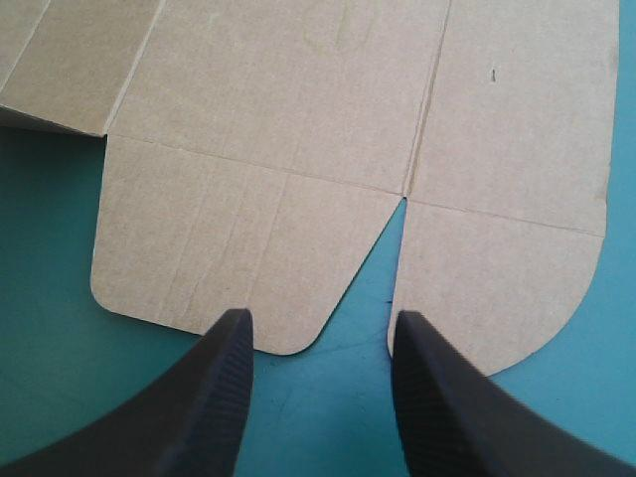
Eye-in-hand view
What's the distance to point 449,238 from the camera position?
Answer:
Depth: 25.7 cm.
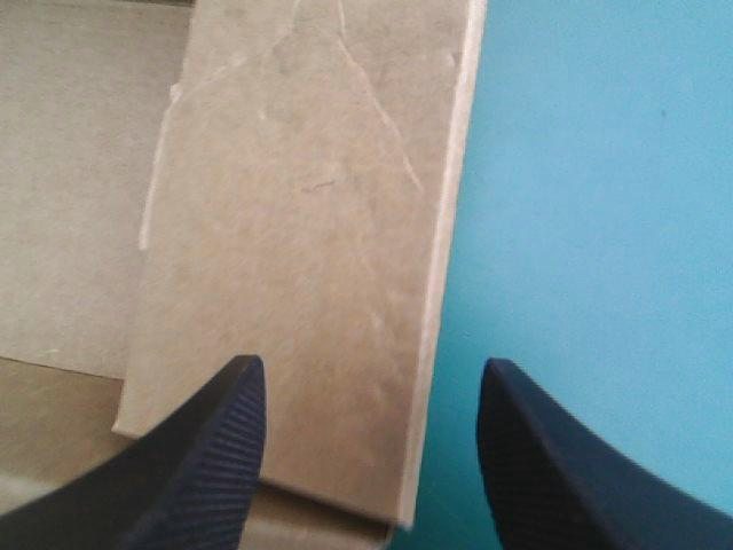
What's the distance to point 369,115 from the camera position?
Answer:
Depth: 15.8 cm.
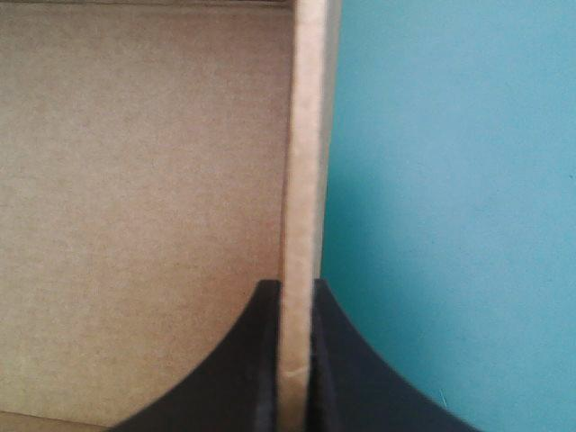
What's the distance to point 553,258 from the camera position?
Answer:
Depth: 27.4 cm.
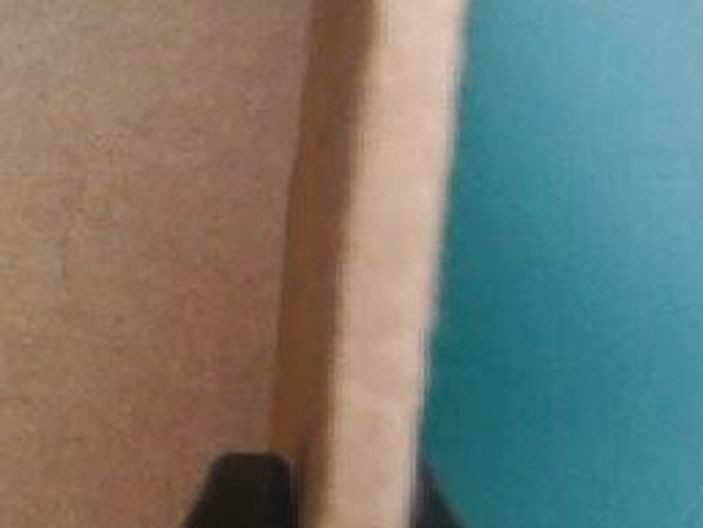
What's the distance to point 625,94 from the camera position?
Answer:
Depth: 19.7 cm.
